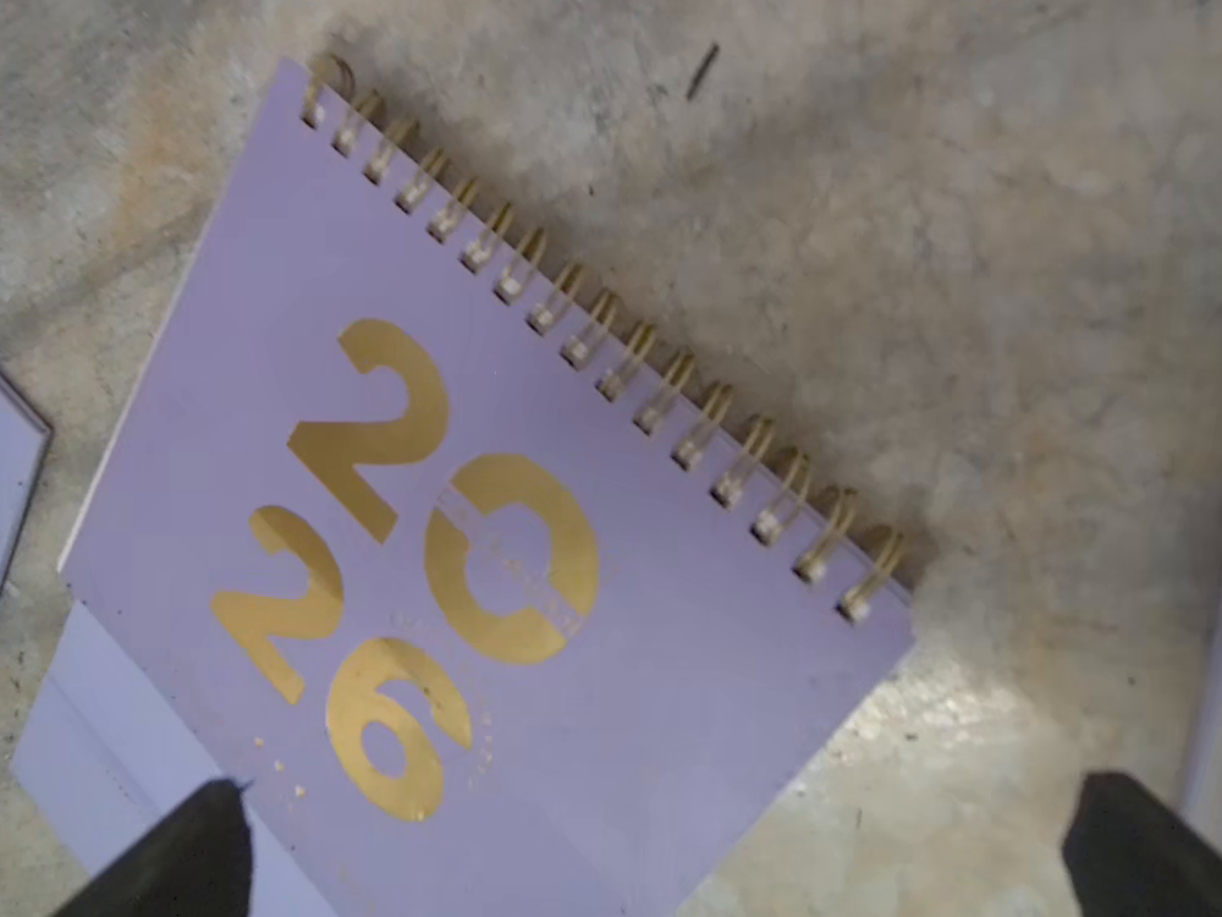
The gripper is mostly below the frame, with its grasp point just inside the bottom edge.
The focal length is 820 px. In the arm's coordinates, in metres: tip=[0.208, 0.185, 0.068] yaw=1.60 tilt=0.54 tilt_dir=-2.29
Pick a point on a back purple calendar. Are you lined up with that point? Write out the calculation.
Back purple calendar: pixel (462, 625)
Spot straight below the gripper: (765, 672)
Error right in the picture ≈ -0.060 m
Error up in the picture ≈ -0.002 m
Picture right, in the arm's axes = (cos(yaw), sin(yaw)) = (cos(1.60), sin(1.60)) = (-0.029, 1.000)
Picture up, in the arm's axes = (-sin(yaw), cos(yaw)) = (-1.000, -0.029)
Move = error right × picture right + error up × picture up = -0.060 × (-0.029, 1.000) + (-0.002) × (-1.000, -0.029) = (0.004, -0.060) m
Goal = tip + move = (0.208, 0.185) + (0.004, -0.060) = (0.212, 0.125) m
Distance to move = √(0.004² + (-0.060)²) = 0.060 m
Lined up (within 0.02 m)? 0.060 ≥ 0.02, so no
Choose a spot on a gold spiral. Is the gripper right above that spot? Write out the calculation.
Gold spiral: pixel (364, 105)
Spot straight below the gripper: (765, 672)
Error right in the picture ≈ -0.087 m
Error up in the picture ≈ 0.093 m
Picture right, in the arm's axes = (cos(yaw), sin(yaw)) = (cos(1.60), sin(1.60)) = (-0.029, 1.000)
Picture up, in the arm's axes = (-sin(yaw), cos(yaw)) = (-1.000, -0.029)
Move = error right × picture right + error up × picture up = -0.087 × (-0.029, 1.000) + 0.093 × (-1.000, -0.029) = (-0.090, -0.090) m
Goal = tip + move = (0.208, 0.185) + (-0.090, -0.090) = (0.118, 0.095) m
Distance to move = √((-0.090)² + (-0.090)²) = 0.127 m
Lined up (within 0.02 m)? 0.127 ≥ 0.02, so no
